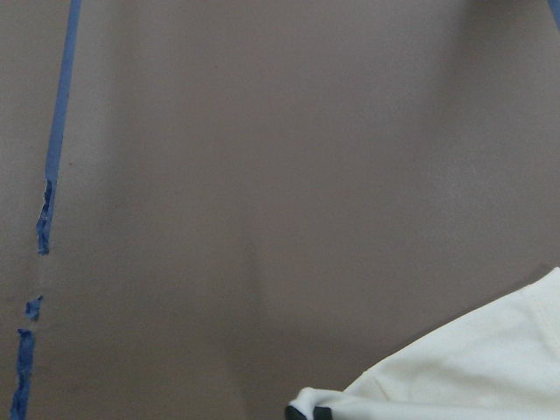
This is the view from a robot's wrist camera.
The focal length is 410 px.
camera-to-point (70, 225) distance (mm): 279
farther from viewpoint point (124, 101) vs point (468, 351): point (124, 101)
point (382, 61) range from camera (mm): 316
